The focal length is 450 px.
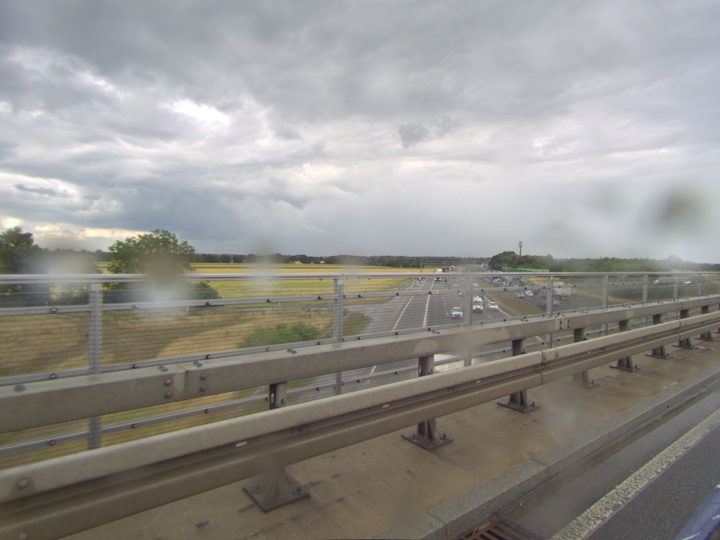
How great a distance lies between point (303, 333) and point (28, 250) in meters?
58.1

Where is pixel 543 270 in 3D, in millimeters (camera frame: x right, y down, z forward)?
(2664, 11, 6415)

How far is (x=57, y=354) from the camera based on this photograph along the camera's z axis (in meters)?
44.7

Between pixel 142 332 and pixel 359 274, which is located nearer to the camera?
pixel 359 274

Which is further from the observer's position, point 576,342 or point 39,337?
point 39,337

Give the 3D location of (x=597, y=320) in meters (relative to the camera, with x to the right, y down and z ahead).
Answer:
(2.81, 0.57, 5.22)

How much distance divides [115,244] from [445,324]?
283ft

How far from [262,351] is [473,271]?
34.8m

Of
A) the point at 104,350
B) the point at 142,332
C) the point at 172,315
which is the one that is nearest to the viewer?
the point at 104,350

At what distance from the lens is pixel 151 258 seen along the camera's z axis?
249ft

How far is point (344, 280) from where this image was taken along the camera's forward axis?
425cm

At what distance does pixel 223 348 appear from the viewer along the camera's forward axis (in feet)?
134

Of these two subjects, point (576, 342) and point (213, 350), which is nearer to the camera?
point (576, 342)

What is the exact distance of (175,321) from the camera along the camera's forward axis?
207 feet

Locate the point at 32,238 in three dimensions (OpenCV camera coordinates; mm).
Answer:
(-54630, -5048, 76180)

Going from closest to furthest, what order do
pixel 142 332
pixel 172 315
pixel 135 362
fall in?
1. pixel 135 362
2. pixel 142 332
3. pixel 172 315

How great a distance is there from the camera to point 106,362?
1574 inches

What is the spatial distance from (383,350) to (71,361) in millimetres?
27792

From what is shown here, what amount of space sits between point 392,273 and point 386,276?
0.20 feet

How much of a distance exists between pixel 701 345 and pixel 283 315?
68866mm

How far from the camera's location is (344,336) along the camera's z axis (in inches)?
2033

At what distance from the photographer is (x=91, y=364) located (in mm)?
38941

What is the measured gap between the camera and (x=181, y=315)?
224ft
